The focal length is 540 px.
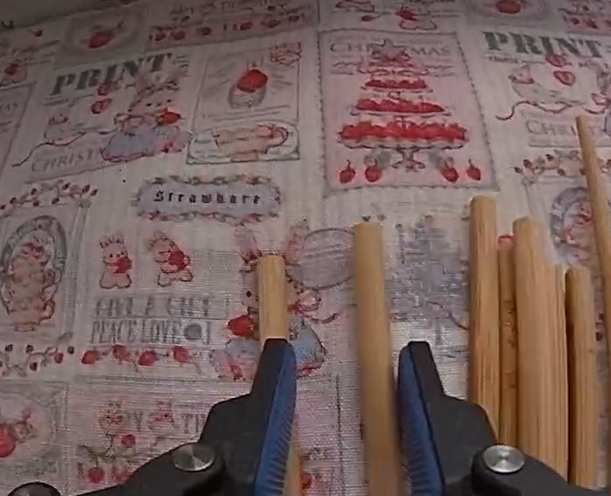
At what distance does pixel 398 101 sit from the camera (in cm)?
17.0

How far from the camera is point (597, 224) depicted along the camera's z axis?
146 mm

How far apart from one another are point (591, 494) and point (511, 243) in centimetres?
8.5

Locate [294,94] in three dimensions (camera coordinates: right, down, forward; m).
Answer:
(-0.004, -0.051, 0.175)

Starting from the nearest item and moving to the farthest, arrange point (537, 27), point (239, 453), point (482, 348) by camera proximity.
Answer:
1. point (239, 453)
2. point (482, 348)
3. point (537, 27)

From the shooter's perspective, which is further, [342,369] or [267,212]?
[267,212]

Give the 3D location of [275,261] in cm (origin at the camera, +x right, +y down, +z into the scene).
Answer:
(-0.8, 0.4, 14.5)

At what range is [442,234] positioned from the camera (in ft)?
0.486

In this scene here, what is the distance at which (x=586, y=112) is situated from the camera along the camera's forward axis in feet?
0.557

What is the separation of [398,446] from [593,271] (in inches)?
3.02

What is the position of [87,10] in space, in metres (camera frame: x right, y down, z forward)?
(-0.104, -0.109, 0.220)

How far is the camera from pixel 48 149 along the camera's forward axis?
180 mm

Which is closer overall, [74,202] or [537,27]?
[74,202]

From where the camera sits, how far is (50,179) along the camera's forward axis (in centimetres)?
17.2

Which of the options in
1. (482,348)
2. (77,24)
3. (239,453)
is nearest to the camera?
(239,453)

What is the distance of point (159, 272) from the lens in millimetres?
149

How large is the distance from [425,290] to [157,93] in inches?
4.63

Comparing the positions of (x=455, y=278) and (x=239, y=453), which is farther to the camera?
(x=455, y=278)

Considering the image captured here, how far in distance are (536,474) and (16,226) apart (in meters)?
0.167

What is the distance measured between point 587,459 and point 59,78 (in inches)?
8.98

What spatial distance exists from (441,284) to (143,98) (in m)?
0.123

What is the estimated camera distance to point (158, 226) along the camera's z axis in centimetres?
15.6

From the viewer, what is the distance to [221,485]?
0.076m
